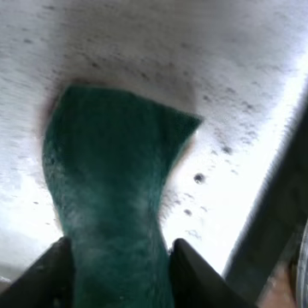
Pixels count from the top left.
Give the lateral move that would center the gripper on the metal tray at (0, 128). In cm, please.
5.8 centimetres to the left

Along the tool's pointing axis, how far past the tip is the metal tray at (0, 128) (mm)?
56 millimetres

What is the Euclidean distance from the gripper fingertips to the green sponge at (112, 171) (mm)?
32 millimetres

